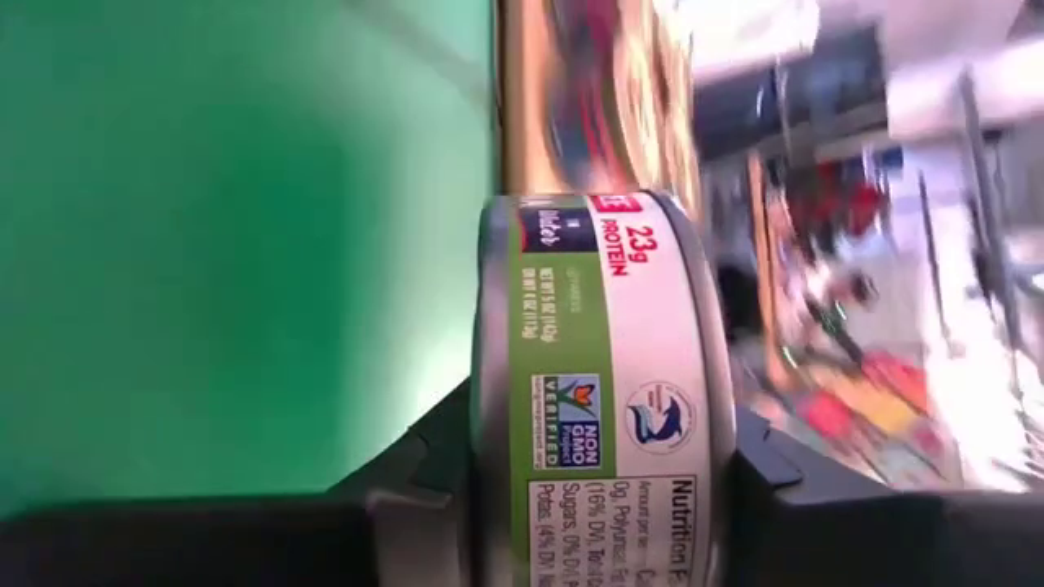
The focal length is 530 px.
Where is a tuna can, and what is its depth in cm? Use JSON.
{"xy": [604, 416], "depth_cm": 7.1}
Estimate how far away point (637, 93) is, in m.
0.321
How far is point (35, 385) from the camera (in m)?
0.209
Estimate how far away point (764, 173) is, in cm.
318.3
